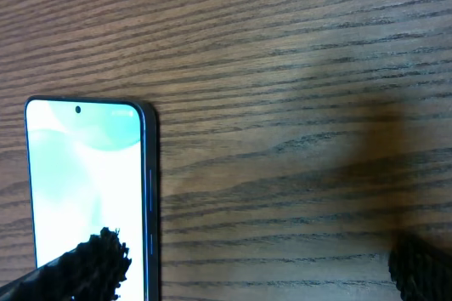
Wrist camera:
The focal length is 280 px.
find the forward offset of the phone from the fingertips along the approach axis
=> around 43mm
For alignment with the phone, would you move the gripper left or right?
=> left
To point my fingers straight at the phone, up or down in my image?
=> up
